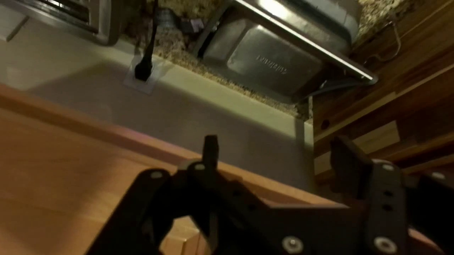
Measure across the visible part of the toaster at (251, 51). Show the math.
Physical size: about 35.7 cm
Opposite edges: (192, 51), (349, 51)
Size in pixels = 349 - 192 = 157 px
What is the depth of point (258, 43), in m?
0.54
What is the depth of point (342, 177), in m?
0.15
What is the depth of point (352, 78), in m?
0.55
